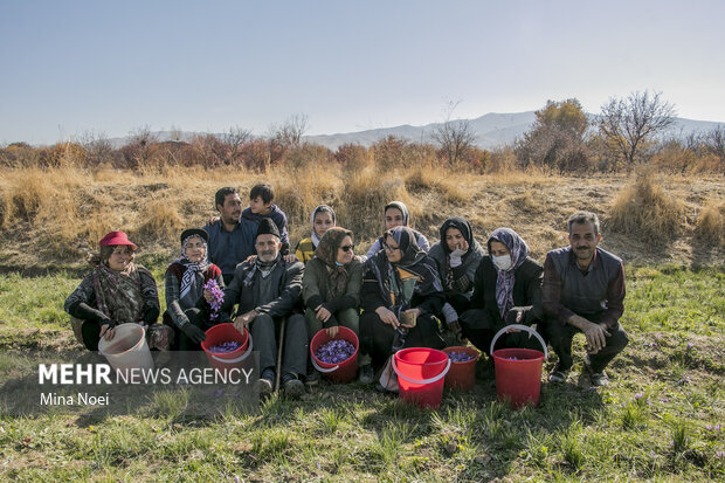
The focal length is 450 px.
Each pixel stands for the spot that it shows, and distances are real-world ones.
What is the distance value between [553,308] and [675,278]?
14.4 ft

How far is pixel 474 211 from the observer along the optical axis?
9.17m

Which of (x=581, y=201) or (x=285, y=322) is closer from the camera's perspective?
(x=285, y=322)

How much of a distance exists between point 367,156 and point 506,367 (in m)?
7.76

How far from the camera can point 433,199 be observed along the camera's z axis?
9.41 m

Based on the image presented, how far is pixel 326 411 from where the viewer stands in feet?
10.4

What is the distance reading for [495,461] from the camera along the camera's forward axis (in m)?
2.63

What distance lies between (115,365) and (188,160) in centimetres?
1792

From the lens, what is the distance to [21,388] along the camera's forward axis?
373 cm

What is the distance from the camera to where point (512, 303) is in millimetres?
3939

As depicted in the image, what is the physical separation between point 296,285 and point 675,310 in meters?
4.42

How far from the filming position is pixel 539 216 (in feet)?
29.7

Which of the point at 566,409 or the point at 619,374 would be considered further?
the point at 619,374

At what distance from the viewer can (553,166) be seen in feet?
47.5

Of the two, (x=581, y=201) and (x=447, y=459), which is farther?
(x=581, y=201)

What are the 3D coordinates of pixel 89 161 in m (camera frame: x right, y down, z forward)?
(-9.34, -2.72, 15.53)

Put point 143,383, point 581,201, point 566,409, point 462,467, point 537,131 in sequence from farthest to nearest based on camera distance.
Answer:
1. point 537,131
2. point 581,201
3. point 143,383
4. point 566,409
5. point 462,467

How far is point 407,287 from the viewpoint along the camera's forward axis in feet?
13.4

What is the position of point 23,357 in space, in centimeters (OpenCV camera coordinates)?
(-324, 111, 434)

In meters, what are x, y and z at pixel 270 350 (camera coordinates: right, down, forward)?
(-0.75, 0.88, 3.69)

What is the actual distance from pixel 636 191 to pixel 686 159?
30.3ft

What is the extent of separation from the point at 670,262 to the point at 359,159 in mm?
6158

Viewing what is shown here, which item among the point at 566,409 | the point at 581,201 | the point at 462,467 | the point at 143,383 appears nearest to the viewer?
the point at 462,467
